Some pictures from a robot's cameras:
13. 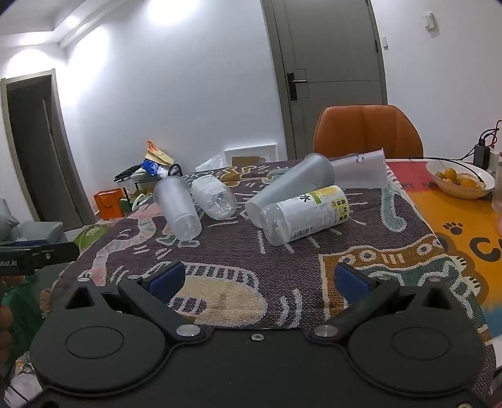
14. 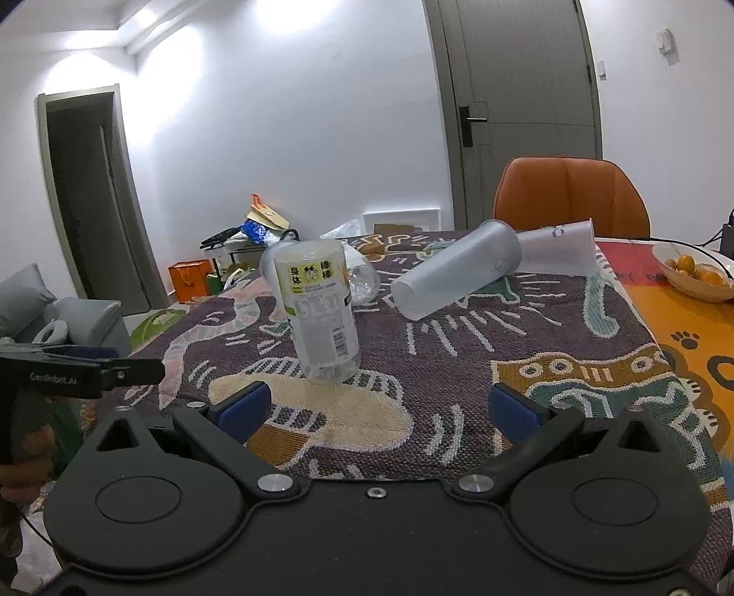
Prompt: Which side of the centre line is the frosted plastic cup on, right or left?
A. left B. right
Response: B

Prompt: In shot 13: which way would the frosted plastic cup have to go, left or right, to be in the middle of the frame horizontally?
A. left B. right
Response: B

